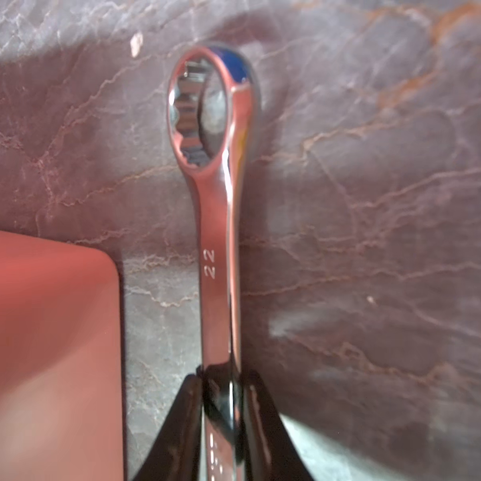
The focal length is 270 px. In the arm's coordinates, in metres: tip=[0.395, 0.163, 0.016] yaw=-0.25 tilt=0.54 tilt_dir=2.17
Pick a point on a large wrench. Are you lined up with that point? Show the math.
Large wrench: at (212, 116)
Spot straight below the gripper: (220, 389)
Gap right in the image ≈ -0.005 m
Gap up in the image ≈ 0.088 m
Image right, in the arm's axes = (cos(yaw), sin(yaw)) = (cos(-0.25), sin(-0.25)) = (0.969, -0.247)
Image up, in the arm's axes = (-sin(yaw), cos(yaw)) = (0.247, 0.969)
Move = gap right × image right + gap up × image up = -0.005 × (0.969, -0.247) + 0.088 × (0.247, 0.969) = (0.017, 0.087) m
Goal = tip + move = (0.395, 0.163) + (0.017, 0.087) = (0.412, 0.250) m
Distance to move = √(0.017² + 0.087²) = 0.089 m
Lined up (within 0.02 m)? 0.089 ≥ 0.02, so no
